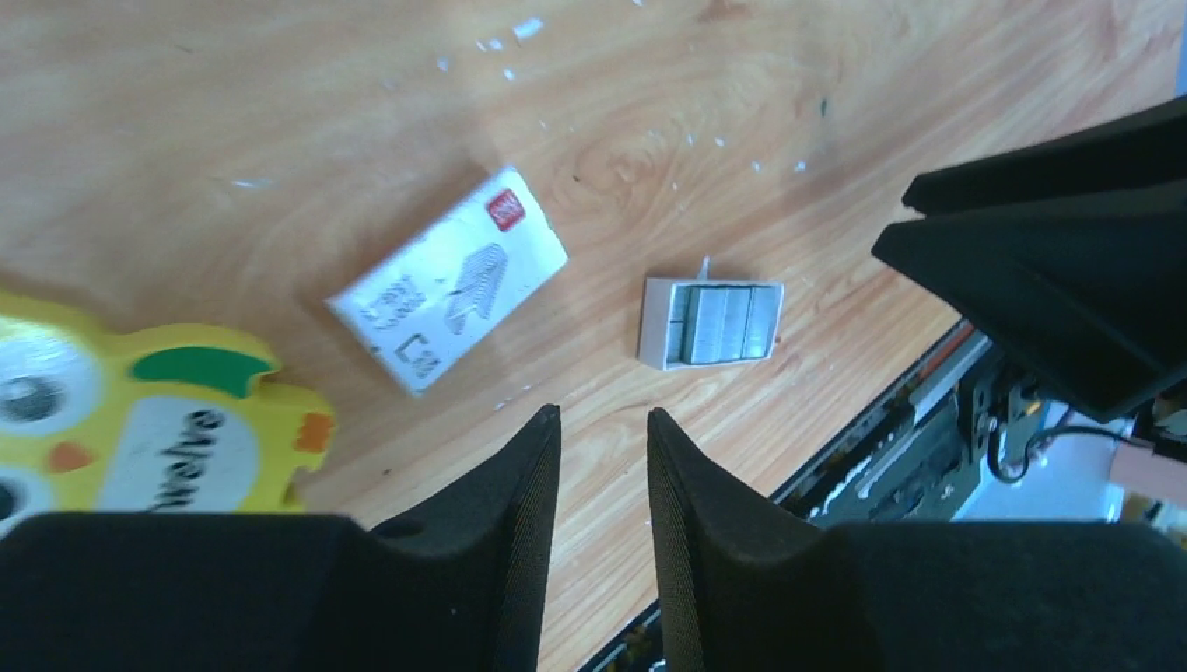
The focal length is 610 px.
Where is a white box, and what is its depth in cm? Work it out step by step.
Position in the image: (448, 280)
Endpoints: (370, 350), (545, 216)
Span in the image = sqrt((545 - 370)^2 + (350 - 216)^2) = 220 px
Real span: about 5.5 cm
Depth = focal length * real span / span in the image = 610 * 5.5 / 220 = 15.2 cm
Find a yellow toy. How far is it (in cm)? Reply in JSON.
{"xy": [142, 420], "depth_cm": 11.3}
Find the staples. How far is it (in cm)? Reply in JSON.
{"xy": [721, 318], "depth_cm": 21.2}
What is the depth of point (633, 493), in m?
0.22
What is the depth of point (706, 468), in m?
0.10
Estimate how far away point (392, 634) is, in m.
0.04
